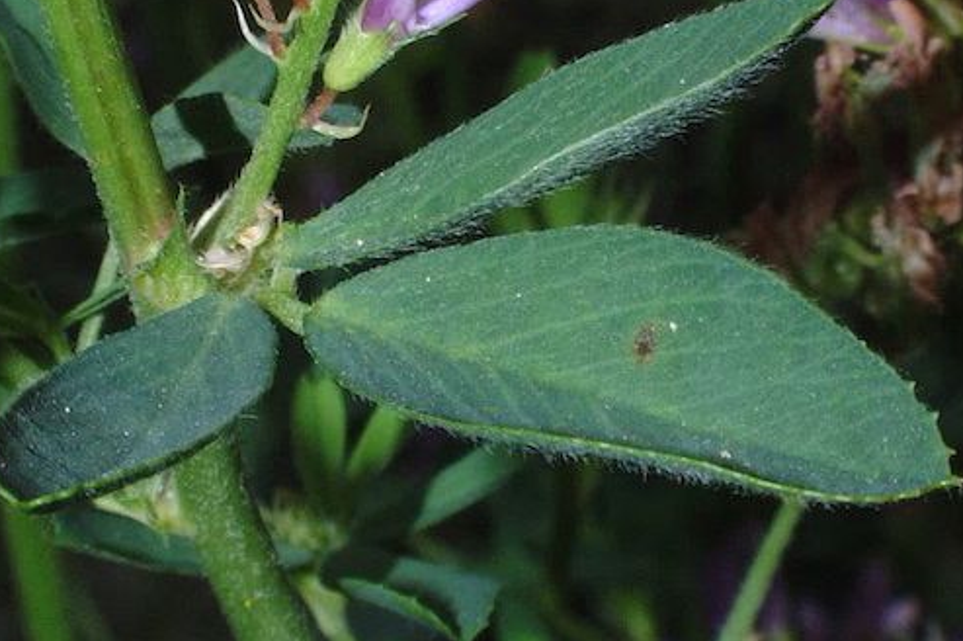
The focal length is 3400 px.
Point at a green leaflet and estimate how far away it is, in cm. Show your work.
Pixel: (629, 362)
Edges: (325, 298), (934, 427)
Size in pixels = √((934 − 325)² + (427 − 298)²) = 623 px
Actual size ≈ 2.3 cm
Depth = focal length × actual size ÷ size in pixels = 3400 × 2.3 ÷ 623 = 12.6 cm
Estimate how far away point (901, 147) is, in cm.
16.3
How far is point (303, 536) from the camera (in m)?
0.16
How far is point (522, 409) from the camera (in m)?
0.12
